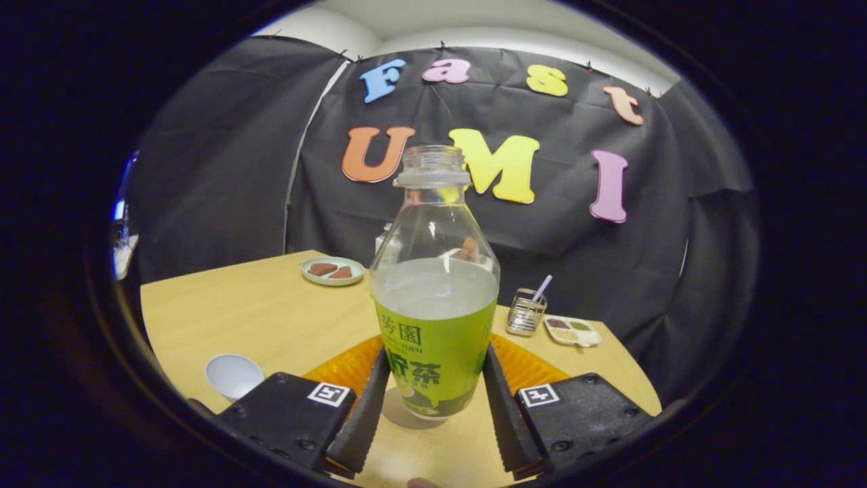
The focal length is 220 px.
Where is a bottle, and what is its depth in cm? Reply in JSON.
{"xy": [435, 287], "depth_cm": 9.0}
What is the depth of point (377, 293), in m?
0.10
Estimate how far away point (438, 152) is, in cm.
9.3
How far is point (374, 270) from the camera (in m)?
0.10
